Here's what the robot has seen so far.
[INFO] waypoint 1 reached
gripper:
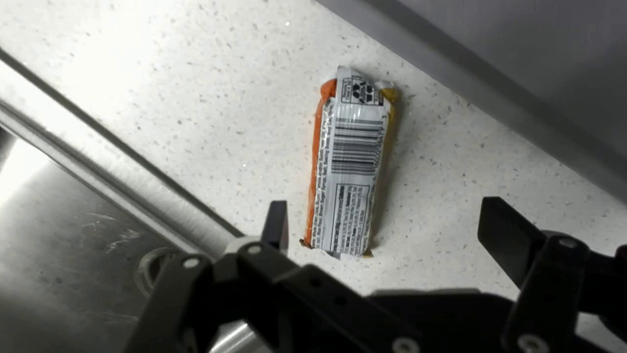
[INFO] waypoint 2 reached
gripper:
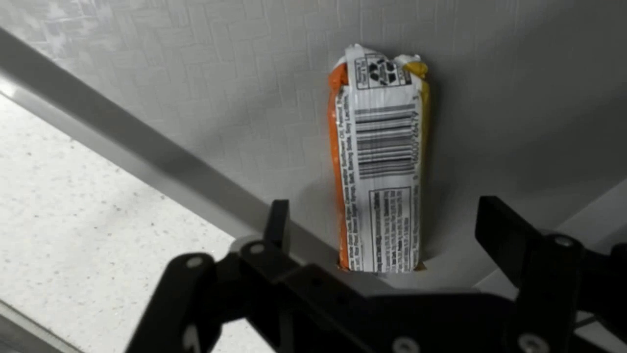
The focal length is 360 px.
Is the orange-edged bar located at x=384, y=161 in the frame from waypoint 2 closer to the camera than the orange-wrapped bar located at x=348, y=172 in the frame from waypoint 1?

yes

